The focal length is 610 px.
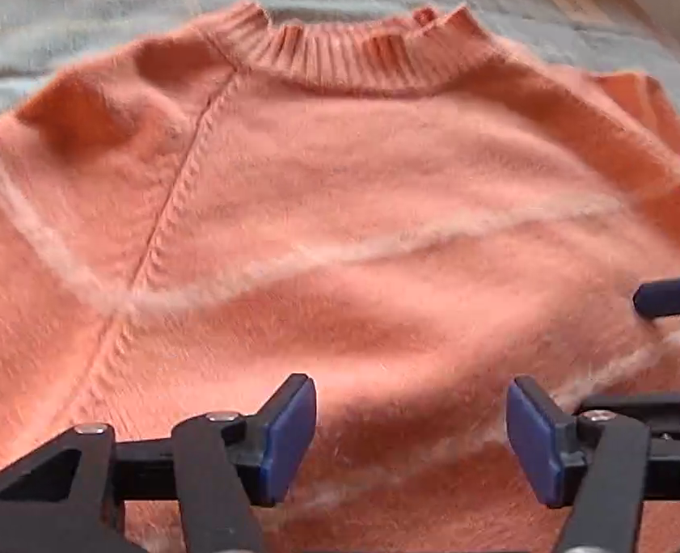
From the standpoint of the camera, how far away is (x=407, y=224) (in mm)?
261

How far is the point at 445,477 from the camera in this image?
195 millimetres

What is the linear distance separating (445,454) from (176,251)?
122 millimetres

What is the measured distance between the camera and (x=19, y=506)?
0.069 meters

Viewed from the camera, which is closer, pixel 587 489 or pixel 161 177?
pixel 587 489

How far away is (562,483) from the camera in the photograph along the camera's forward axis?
0.094m

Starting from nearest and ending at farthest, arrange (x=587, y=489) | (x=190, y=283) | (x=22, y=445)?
(x=587, y=489) → (x=22, y=445) → (x=190, y=283)

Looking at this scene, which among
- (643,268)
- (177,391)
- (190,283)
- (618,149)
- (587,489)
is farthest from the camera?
(618,149)

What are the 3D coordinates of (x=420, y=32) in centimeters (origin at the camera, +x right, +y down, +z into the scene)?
(4.6, -14.7, 34.1)

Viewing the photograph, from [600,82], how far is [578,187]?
15.3cm

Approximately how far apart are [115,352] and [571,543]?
0.535 feet

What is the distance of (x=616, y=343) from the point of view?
0.253 metres

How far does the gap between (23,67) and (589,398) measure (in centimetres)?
30.8

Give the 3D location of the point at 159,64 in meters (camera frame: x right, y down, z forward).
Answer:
(-0.089, -0.101, 0.271)

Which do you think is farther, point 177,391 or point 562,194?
point 562,194

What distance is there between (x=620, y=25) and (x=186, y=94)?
51.6 centimetres

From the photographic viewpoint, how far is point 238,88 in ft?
0.931

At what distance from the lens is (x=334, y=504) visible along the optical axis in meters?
0.179

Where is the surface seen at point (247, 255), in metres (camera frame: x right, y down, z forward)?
(-0.036, -0.008, 0.231)

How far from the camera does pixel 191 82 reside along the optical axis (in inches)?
10.92

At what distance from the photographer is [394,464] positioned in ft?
0.629

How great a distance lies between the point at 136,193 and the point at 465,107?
19.4 centimetres
